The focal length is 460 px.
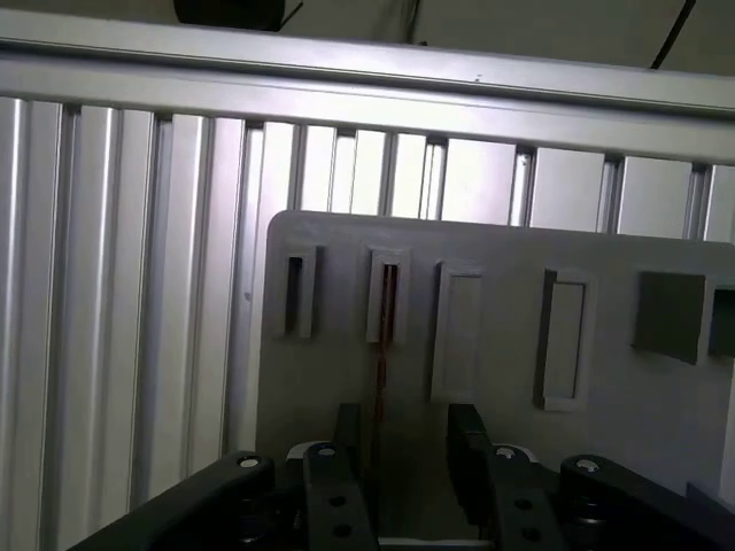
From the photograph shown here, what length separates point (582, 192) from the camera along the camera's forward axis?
0.648 feet

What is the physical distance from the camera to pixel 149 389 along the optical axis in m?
0.202

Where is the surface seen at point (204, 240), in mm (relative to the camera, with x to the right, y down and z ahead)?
(-72, -17, 199)

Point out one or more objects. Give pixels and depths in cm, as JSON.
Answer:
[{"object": "grey holder plate", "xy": [505, 435], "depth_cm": 19.5}]

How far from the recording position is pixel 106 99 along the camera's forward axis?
19.3 cm

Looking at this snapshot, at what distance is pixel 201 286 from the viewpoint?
19.9 centimetres

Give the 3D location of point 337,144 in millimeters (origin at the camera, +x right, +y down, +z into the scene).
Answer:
(-14, -59, 198)

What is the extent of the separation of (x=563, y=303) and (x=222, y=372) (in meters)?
0.149

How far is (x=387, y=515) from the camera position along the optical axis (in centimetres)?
19.6

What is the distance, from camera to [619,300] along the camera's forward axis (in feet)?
0.632

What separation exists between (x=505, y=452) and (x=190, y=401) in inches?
5.67

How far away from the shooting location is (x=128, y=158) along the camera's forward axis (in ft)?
0.642

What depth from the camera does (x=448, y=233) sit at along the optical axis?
0.189 metres

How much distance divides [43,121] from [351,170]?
135mm

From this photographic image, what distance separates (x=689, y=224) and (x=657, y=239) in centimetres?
2.5
